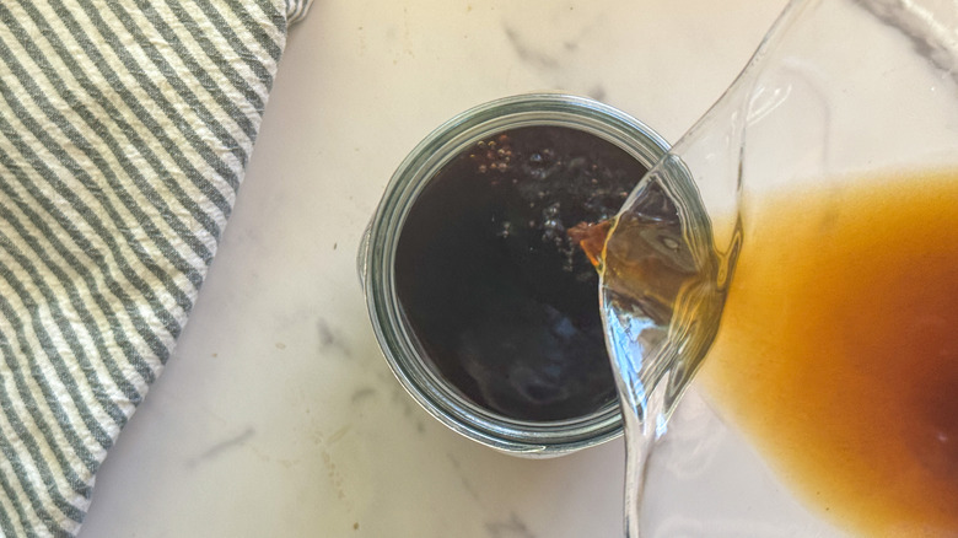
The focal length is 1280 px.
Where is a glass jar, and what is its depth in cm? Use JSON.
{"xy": [385, 268], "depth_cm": 34.8}
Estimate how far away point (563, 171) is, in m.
0.34
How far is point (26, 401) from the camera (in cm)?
36.2
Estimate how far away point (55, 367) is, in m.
0.36
